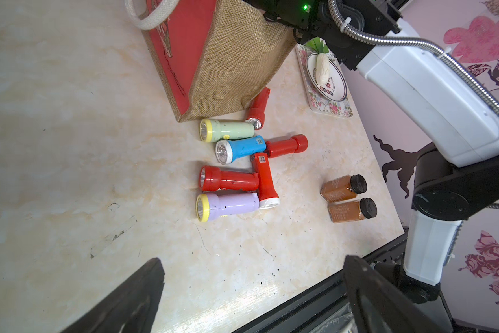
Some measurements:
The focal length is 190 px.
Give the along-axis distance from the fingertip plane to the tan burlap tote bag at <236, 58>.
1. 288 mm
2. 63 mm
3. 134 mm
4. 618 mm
1
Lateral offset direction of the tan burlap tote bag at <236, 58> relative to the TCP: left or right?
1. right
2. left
2
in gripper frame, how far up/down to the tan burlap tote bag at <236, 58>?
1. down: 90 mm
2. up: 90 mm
2
